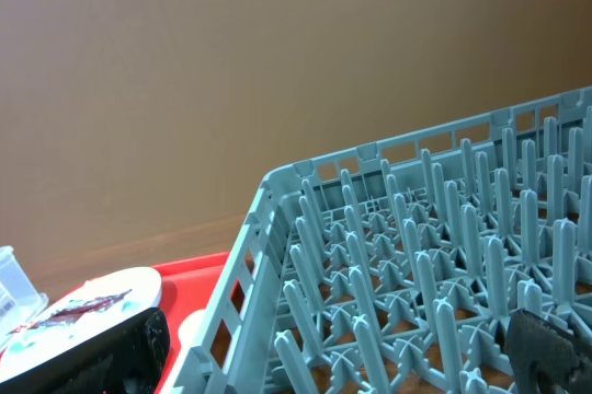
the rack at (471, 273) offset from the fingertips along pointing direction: 8.2 in
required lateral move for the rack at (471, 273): Right
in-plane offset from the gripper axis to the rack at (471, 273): Right: 5.0 in; down: 5.4 in
